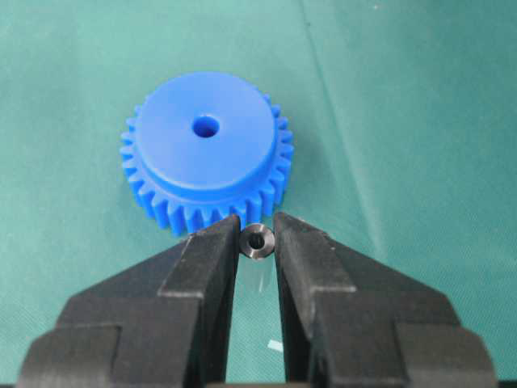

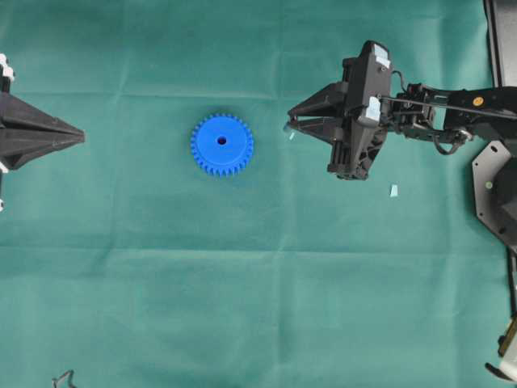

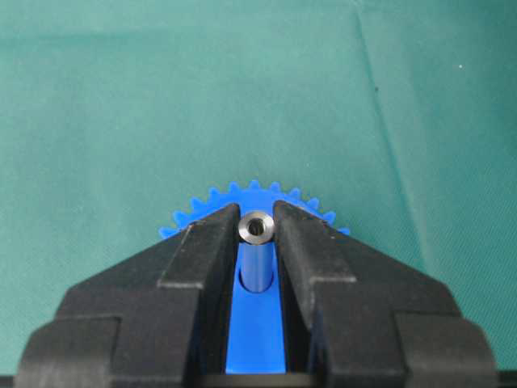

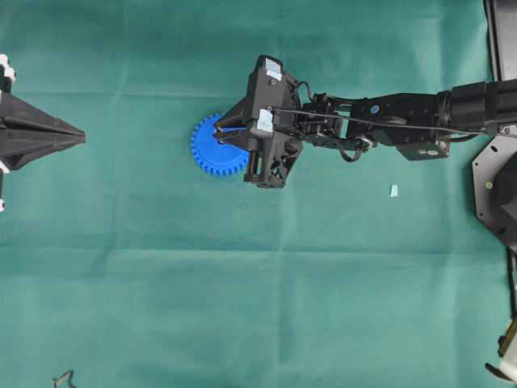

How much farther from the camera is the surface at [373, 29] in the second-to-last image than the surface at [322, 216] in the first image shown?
0.046 metres
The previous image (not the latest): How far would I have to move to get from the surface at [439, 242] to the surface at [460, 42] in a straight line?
0.115 metres
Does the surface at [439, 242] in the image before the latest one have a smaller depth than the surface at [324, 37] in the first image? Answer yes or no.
yes
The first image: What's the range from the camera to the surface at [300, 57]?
0.290 metres
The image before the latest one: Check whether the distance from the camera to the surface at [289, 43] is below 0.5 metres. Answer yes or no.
yes
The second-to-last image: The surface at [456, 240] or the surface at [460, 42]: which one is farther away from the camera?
the surface at [460, 42]
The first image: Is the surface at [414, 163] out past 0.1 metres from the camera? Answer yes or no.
yes
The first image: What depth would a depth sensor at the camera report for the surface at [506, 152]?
0.258 metres
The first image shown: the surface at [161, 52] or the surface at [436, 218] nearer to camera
the surface at [436, 218]
